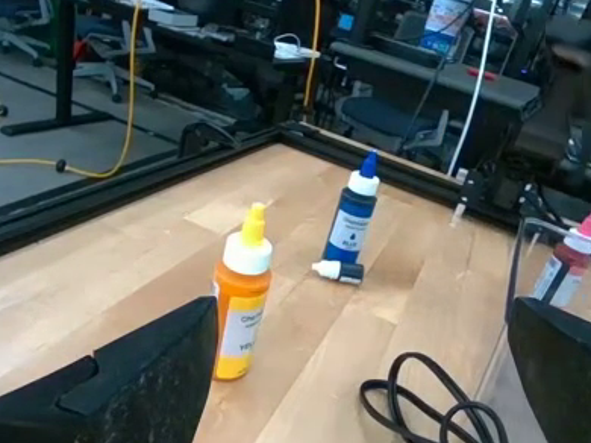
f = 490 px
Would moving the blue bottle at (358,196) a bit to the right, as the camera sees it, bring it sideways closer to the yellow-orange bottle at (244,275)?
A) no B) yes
A
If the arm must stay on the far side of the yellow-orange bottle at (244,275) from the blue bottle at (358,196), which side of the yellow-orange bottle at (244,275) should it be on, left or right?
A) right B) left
B
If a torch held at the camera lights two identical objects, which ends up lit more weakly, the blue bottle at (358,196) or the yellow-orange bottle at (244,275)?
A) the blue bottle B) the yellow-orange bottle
A
